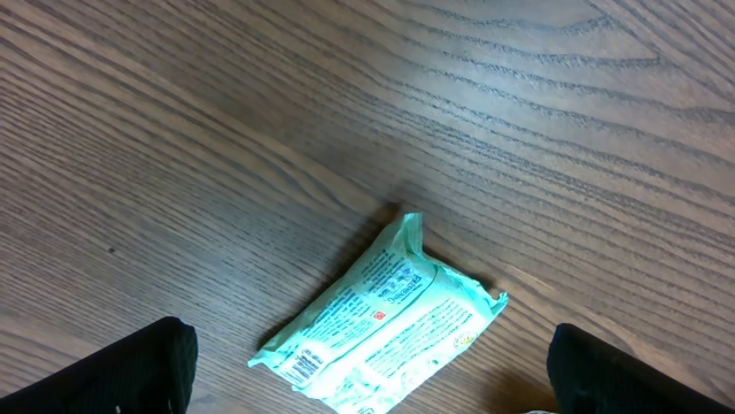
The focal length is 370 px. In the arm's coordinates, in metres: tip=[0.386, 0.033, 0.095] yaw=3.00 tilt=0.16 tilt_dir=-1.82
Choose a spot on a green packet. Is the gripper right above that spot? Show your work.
Green packet: pixel (399, 316)
Where the gripper would land: (364, 215)
Error right in the picture ≈ 0.016 m
Error up in the picture ≈ -0.043 m
Picture right, in the arm's axes = (cos(yaw), sin(yaw)) = (cos(3.00), sin(3.00)) = (-0.990, 0.141)
Picture up, in the arm's axes = (-sin(yaw), cos(yaw)) = (-0.141, -0.990)
Move = error right × picture right + error up × picture up = 0.016 × (-0.990, 0.141) + (-0.043) × (-0.141, -0.990) = (-0.010, 0.045) m
New position = tip + move = (0.386, 0.033) + (-0.010, 0.045) = (0.376, 0.078) m
Distance to move = √((-0.010)² + 0.045²) = 0.046 m
Lined up (within 0.02 m)? 0.046 ≥ 0.02, so no
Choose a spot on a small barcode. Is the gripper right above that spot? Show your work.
Small barcode: pixel (304, 368)
Where the gripper would land: (364, 215)
Error right in the picture ≈ -0.032 m
Error up in the picture ≈ -0.081 m
Picture right, in the arm's axes = (cos(yaw), sin(yaw)) = (cos(3.00), sin(3.00)) = (-0.990, 0.141)
Picture up, in the arm's axes = (-sin(yaw), cos(yaw)) = (-0.141, -0.990)
Move = error right × picture right + error up × picture up = -0.032 × (-0.990, 0.141) + (-0.081) × (-0.141, -0.990) = (0.043, 0.076) m
New position = tip + move = (0.386, 0.033) + (0.043, 0.076) = (0.429, 0.109) m
Distance to move = √(0.043² + 0.076²) = 0.087 m
Lined up (within 0.02 m)? 0.087 ≥ 0.02, so no
